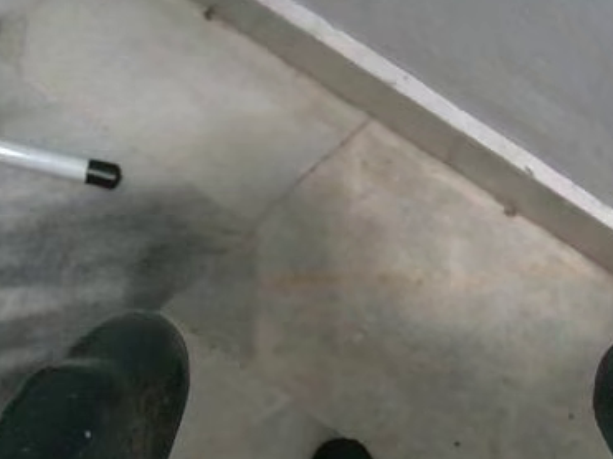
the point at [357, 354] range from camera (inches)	25.8
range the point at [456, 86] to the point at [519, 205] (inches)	6.1
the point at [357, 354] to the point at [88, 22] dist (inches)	18.8
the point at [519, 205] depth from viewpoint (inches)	26.3
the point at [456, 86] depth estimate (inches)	23.2
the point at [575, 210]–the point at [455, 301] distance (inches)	5.8
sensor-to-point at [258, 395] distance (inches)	25.5
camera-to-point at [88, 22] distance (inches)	30.7
